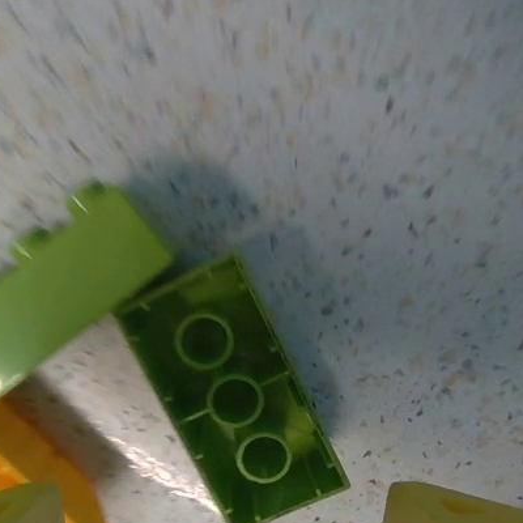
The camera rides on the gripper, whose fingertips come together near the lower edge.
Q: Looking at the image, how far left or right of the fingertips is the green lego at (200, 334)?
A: 0.5 cm to the left.
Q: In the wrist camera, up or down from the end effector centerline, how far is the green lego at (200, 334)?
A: 1.5 cm up.
